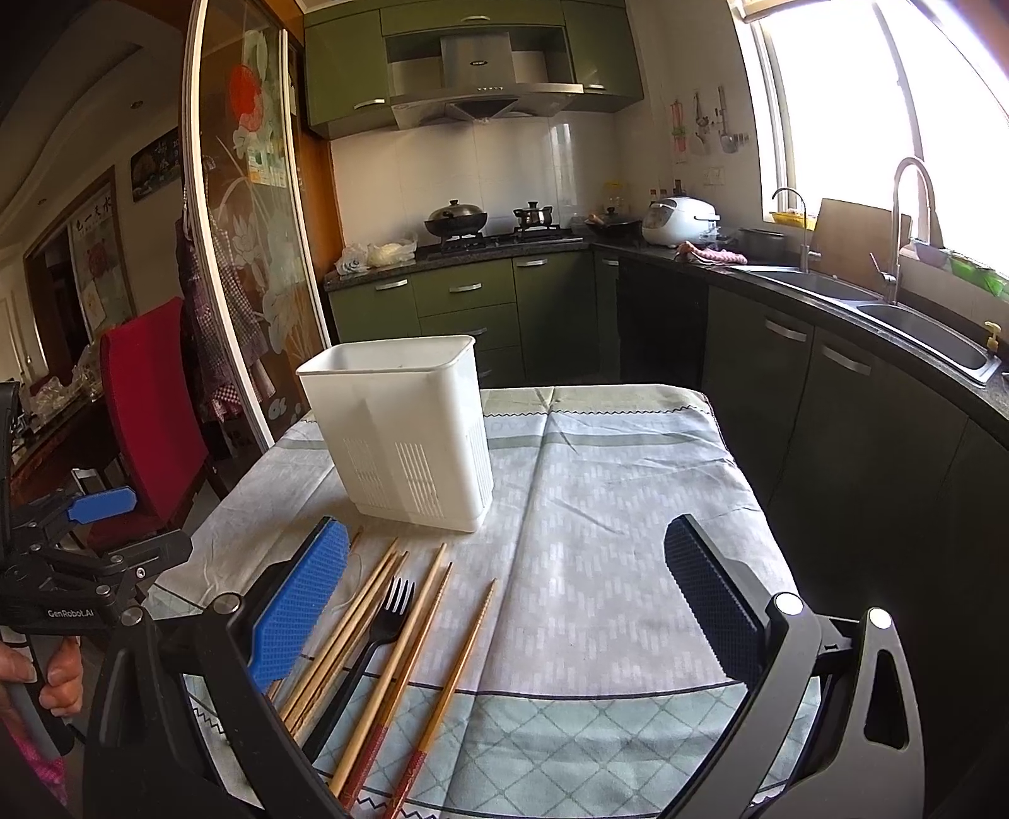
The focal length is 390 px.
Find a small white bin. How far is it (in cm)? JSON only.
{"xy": [397, 407], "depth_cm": 27.1}
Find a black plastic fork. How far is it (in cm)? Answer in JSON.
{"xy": [386, 624], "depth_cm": 25.0}
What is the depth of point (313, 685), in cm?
20.1
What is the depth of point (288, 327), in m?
1.243
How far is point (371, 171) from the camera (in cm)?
183.5
